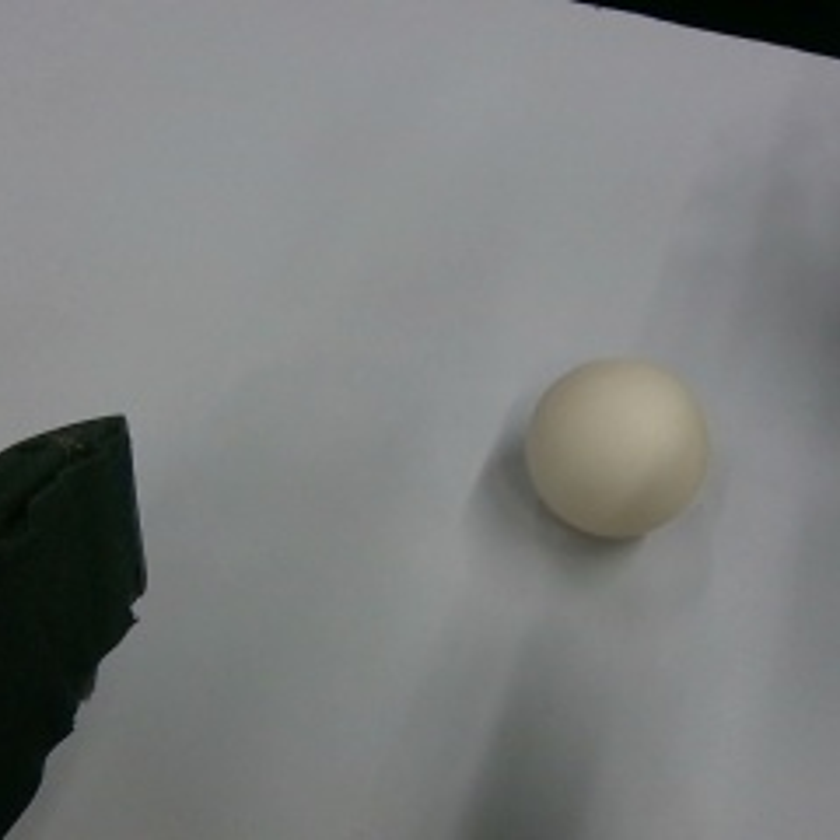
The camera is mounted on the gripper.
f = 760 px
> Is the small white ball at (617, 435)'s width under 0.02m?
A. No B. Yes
A
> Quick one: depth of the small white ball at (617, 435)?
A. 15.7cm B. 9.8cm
A
